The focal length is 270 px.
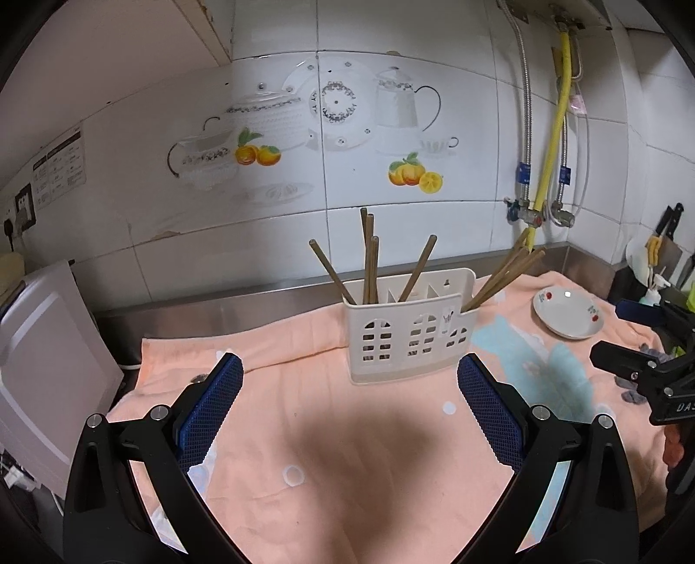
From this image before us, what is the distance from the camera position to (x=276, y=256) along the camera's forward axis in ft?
1.330

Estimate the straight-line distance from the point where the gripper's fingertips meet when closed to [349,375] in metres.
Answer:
0.280

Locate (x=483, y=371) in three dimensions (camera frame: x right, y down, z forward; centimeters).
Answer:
(5.2, 3.6, 9.1)

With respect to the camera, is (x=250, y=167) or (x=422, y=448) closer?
(x=422, y=448)

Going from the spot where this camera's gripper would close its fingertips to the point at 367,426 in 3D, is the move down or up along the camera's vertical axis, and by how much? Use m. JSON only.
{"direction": "down", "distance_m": 0.152}

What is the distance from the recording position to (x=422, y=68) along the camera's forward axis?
0.315 metres

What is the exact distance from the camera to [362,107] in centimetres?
33.2

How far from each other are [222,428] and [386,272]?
0.349m

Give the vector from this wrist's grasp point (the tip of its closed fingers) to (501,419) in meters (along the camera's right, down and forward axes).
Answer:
(0.050, 0.011, -0.061)

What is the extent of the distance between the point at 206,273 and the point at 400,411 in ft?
1.172

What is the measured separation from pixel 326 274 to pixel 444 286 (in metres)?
0.188

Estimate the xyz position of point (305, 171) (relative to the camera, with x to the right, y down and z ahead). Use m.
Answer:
(-0.065, -0.157, 0.358)

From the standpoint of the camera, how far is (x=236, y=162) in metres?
0.326

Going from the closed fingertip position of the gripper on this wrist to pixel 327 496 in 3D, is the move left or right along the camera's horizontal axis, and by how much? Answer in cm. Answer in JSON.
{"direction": "left", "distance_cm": 2.5}

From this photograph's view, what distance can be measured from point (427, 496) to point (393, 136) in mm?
479

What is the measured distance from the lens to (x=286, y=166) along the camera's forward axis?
0.348 meters

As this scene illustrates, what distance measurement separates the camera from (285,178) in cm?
35.5

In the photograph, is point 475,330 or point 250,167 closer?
point 250,167

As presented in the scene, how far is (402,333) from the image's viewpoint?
0.333 meters

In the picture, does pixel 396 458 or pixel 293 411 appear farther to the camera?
pixel 293 411

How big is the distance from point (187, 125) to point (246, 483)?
470 millimetres

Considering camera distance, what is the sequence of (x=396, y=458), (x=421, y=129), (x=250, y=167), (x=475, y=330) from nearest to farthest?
(x=396, y=458), (x=250, y=167), (x=421, y=129), (x=475, y=330)

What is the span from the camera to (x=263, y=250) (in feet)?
1.300

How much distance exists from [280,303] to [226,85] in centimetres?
34.4

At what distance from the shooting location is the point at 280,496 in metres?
0.214

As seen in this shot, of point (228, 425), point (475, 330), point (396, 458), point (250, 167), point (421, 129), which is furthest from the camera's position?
point (475, 330)

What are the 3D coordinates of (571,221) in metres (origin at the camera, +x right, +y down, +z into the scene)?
(0.482, -0.129, 0.424)
